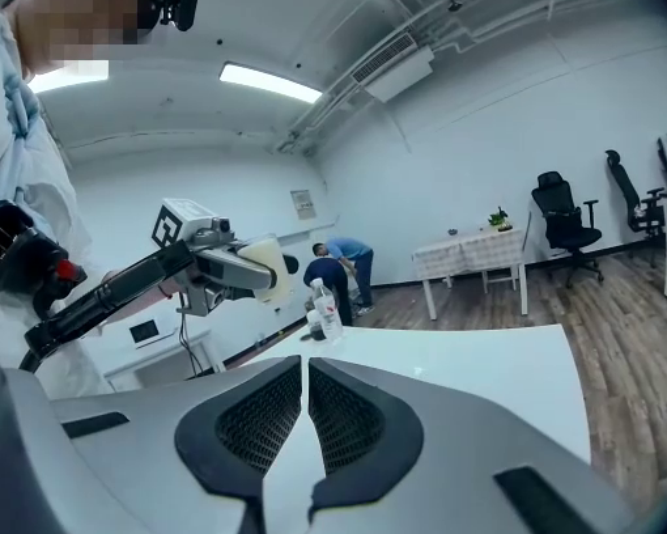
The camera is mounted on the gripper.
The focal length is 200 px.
what is distance between the spot at pixel 408,102 and the spot at pixel 383,225
In m, please. Roughly is fine. Digits only.
=> 2.0
which is nearer, the spot at pixel 383,225 or the cup at 273,283
=> cup at 273,283
Give me the depth of the spot at pixel 478,289. In m, please. Roughly is fine. Digits only.
=> 2.2
camera to the spot at pixel 478,316 distance pls
In m, please. Roughly is fine. Digits only.
=> 1.8
How far does the cup at 273,283 sit from the spot at pixel 407,140, in m? Roughly is fine. Digits only.
=> 3.3
Determine whether the spot at pixel 152,195 is located at a distance greater than 0.79 m from the camera. (yes/no)
=> Yes
